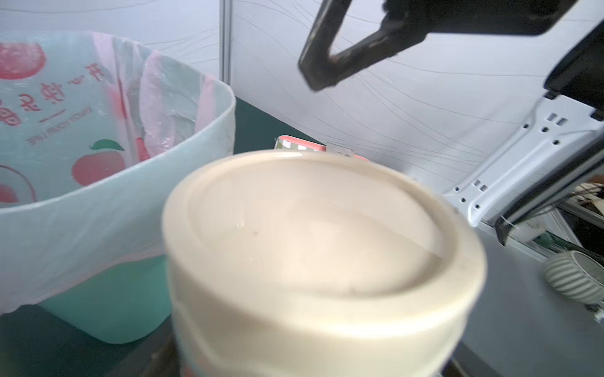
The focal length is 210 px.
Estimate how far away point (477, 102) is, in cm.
50.9
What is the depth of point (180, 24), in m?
0.609
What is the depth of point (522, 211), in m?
0.539
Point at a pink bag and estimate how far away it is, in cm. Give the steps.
Pixel: (82, 98)
Edge pixels: (117, 37), (117, 342)
Apparent size = 342 − 37 = 305 px
Physical size ≈ 32.7 cm
Depth = focal length × physical size ÷ apparent size = 210 × 32.7 ÷ 305 = 22.5 cm
